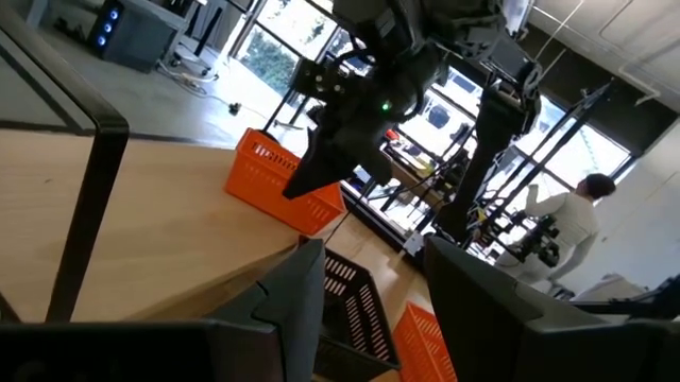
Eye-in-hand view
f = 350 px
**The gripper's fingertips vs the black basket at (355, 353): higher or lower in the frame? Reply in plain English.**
In the frame, the gripper's fingertips appear higher than the black basket at (355, 353).

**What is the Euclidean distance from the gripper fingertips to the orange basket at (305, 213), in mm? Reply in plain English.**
The orange basket at (305, 213) lies roughly 348 millimetres from the fingertips.

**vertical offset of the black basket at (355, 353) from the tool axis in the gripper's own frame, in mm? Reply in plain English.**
The TCP, moving up or down in the tool frame to center on the black basket at (355, 353), needs to go 189 millimetres down.

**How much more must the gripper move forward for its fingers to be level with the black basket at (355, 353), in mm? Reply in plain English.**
The remaining forward travel before the fingers are even with the black basket at (355, 353) is 149 millimetres.

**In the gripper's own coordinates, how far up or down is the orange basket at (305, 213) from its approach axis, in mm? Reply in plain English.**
For the arm to point straight at the orange basket at (305, 213), its up/down shift in the gripper frame is 123 millimetres down.

